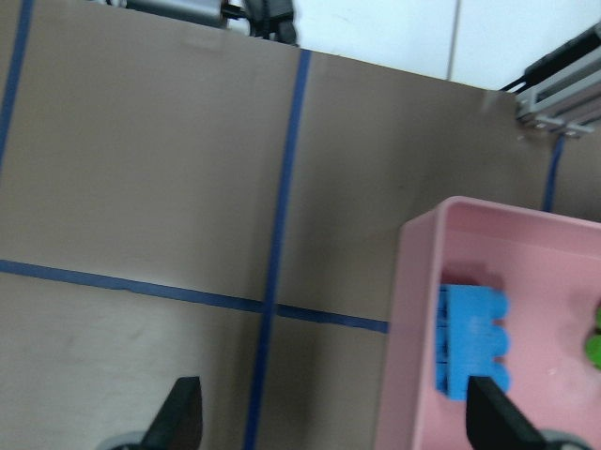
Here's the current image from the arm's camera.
Question: Is pixel (116, 352) more than 0.24 m from where the picture was taken? (Y/N)
Answer: Y

Question: Say the depth of pixel (320, 114). I need it in m.
Answer: 0.395 m

Question: Pixel (112, 292) is how far from the camera? I need it in m.
Answer: 0.369 m

Question: How far off is pixel (334, 385) from whoever took this picture? I need it in m.
Answer: 0.384 m

Question: What's the depth of pixel (320, 153) in this frame? I need it in m.
Answer: 0.393 m

